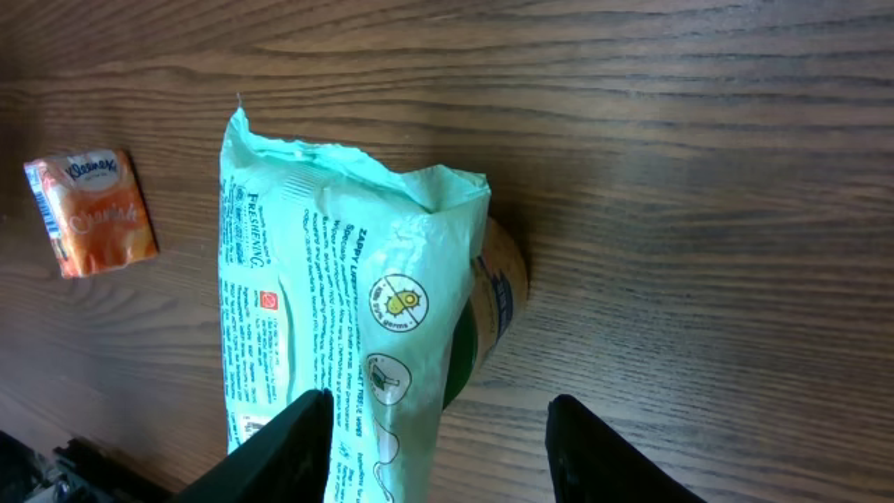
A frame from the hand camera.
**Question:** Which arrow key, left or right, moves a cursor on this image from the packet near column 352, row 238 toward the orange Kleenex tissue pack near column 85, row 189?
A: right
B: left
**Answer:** B

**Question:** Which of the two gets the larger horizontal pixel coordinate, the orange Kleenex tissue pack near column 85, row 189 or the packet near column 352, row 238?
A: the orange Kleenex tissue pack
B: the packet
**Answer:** B

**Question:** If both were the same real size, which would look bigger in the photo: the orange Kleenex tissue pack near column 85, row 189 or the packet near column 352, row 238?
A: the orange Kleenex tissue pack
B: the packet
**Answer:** B

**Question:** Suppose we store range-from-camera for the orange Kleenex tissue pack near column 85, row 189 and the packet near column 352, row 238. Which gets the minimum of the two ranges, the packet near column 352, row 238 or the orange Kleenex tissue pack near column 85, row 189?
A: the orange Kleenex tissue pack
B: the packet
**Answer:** B

